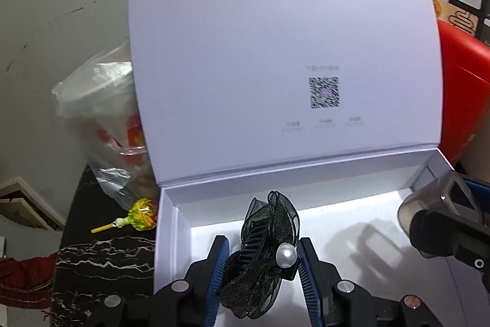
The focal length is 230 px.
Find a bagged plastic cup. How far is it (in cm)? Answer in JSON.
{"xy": [108, 110], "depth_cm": 11.8}
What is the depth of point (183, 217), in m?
0.165
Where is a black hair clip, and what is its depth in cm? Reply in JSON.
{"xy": [258, 267], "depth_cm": 9.2}
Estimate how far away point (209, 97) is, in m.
0.122
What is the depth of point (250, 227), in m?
0.113
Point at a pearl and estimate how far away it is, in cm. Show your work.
Location: (286, 257)
Endpoints: (286, 242), (286, 268)
Size in the image = 268 - 242 = 26 px
Actual size ≈ 1.1 cm
Distance = focal length * actual size / size in the image = 230 * 1.1 / 26 = 9.7 cm
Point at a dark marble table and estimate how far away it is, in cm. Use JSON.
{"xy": [104, 267], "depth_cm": 16.5}
